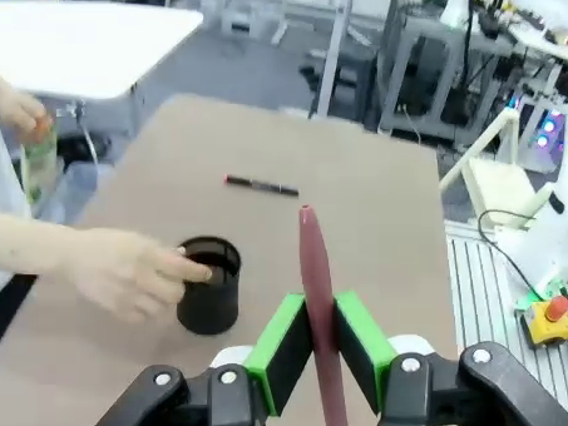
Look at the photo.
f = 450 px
**Question:** From the camera's point of view, is pixel (507, 14) or pixel (443, 233) farther away?
**Answer:** pixel (507, 14)

**Question:** What's the camera depth reading for pixel (24, 187) (centimetres)? Roughly is fine. Write numbers in words.
**Answer:** one hundred seventy-six centimetres

**Question:** Pixel (171, 356) or pixel (112, 45), which one's closer?
**Answer:** pixel (171, 356)

**Question:** Determine the distance from pixel (443, 233) to pixel (544, 420). (in centimetres) Roughly is fine. Write numbers in words.
**Answer:** seventy-two centimetres

**Question:** So which is further, pixel (544, 420) or pixel (440, 58)?
**Answer:** pixel (440, 58)

